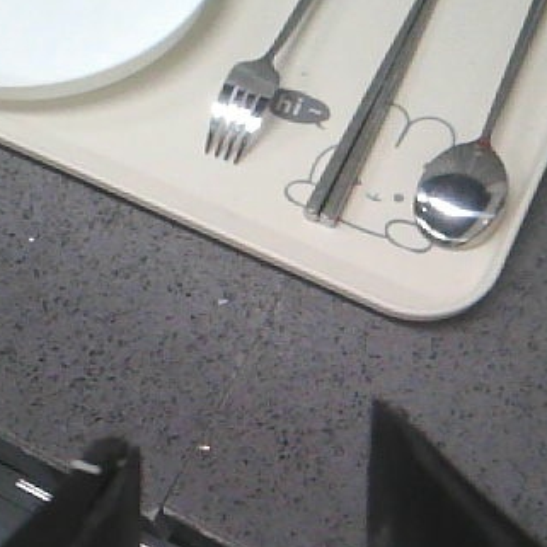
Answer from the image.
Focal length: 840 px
left/right shift for the spoon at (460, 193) (centimeters; count left as positive): -8.7
sideways offset of the tray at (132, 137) from fingertips (centimeters; count left as positive): +5.5
shift to point the jaws at the fork (centimeters; positive means left and down): (+0.4, -0.9)
lens-to-tray distance (centimeters): 38.4
the spoon distance from lens (centimeters): 35.2
